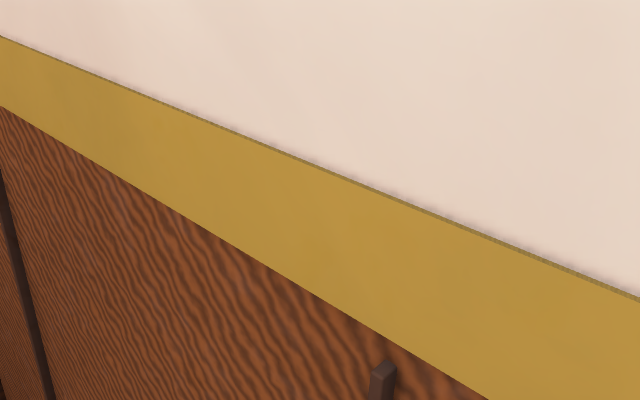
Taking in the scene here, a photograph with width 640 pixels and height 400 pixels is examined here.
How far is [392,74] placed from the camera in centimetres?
27.1

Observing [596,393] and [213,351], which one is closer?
[596,393]

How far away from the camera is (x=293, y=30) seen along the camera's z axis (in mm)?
307

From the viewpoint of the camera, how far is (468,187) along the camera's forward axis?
0.858 ft

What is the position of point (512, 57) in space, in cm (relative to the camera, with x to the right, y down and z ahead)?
(8.0, -5.9, 22.8)

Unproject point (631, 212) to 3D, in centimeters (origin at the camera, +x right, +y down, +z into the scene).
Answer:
(12.2, 0.5, 21.5)

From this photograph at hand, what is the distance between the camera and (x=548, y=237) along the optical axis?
0.24 meters

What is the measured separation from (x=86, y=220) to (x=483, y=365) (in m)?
0.48

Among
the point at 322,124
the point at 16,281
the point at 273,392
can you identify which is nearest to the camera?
the point at 322,124

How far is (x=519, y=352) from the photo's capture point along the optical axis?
266 millimetres

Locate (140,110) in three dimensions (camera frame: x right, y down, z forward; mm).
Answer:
(-145, -72, 443)

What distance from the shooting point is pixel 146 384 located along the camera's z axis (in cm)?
64.2

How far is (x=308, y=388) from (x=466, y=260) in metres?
0.20

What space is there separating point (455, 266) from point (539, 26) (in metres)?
0.12

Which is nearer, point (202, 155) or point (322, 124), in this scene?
point (322, 124)

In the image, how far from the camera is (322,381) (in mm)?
395

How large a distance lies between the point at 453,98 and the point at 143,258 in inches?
15.13

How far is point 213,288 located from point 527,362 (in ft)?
0.90

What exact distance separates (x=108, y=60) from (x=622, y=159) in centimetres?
40.0

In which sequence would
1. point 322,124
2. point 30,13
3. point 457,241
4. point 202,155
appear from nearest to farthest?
point 457,241, point 322,124, point 202,155, point 30,13

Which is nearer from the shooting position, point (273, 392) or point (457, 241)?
point (457, 241)

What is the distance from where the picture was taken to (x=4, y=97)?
65.5 cm

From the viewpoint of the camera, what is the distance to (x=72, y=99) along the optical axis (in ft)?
1.73
